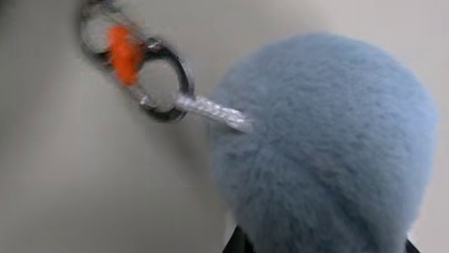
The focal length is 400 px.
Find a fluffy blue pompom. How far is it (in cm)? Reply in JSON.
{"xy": [320, 160], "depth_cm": 6.5}
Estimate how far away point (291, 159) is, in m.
0.066
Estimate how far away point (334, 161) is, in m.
0.064
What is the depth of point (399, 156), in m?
0.067
